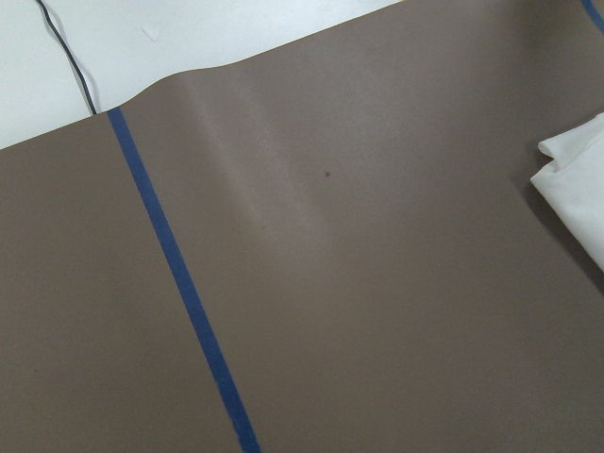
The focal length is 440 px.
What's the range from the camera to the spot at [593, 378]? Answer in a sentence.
Measured from the camera, the spot at [593, 378] is 10.9 in away.
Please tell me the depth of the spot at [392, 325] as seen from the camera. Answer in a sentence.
From the viewpoint of this photo, the spot at [392, 325] is 11.1 in away.
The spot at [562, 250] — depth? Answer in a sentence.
The spot at [562, 250] has a depth from the camera of 12.0 in.
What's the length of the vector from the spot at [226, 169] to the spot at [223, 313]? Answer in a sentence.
Going straight from the spot at [226, 169] to the spot at [223, 313] covers 4.0 in.
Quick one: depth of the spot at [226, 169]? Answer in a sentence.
The estimated depth of the spot at [226, 169] from the camera is 12.3 in.
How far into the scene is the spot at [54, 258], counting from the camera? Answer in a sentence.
In camera coordinates, the spot at [54, 258] has a depth of 11.3 in.
